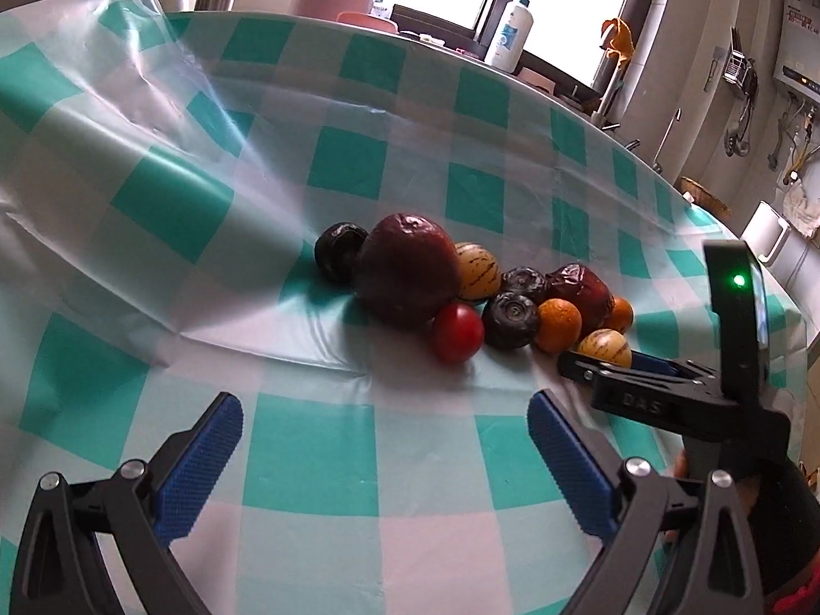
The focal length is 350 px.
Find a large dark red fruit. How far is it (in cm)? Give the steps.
Position in the image: (408, 269)
Endpoints: (364, 306), (447, 234)
Size in the image = sqrt((447 - 364)^2 + (306 - 234)^2) = 110 px
Actual size ≈ 6.3 cm
Distance = focal length * actual size / size in the image = 350 * 6.3 / 110 = 20.0 cm
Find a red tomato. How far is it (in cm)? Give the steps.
Position in the image: (458, 332)
Endpoints: (457, 302), (457, 363)
Size in the image = 363 - 302 = 61 px
Actual size ≈ 3.6 cm
Distance = focal length * actual size / size in the image = 350 * 3.6 / 61 = 20.7 cm
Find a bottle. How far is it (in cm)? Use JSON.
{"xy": [508, 42], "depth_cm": 73.0}
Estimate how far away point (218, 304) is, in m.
0.172
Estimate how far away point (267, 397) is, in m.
0.153
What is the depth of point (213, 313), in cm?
17.0
